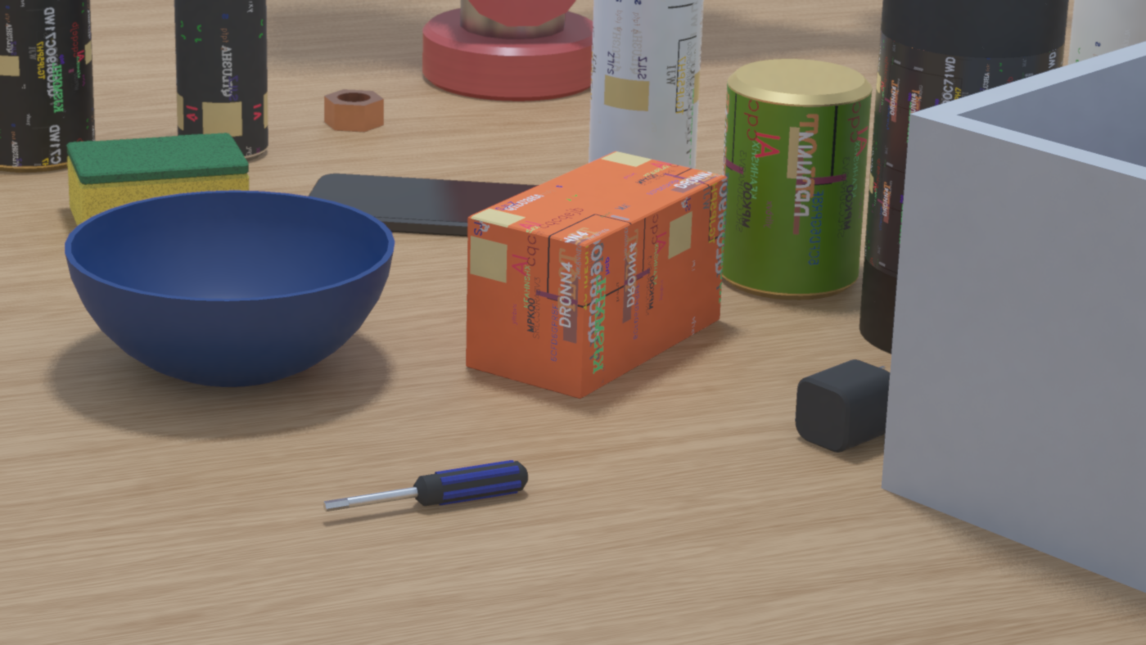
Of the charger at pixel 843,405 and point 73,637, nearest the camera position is point 73,637.
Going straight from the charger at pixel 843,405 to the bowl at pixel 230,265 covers 329 millimeters.
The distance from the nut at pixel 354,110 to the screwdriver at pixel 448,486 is 536 millimeters.
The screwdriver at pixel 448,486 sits 1132 millimeters from the camera.
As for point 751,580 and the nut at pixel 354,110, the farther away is the nut at pixel 354,110.
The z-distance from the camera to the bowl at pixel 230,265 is 1330 millimeters.
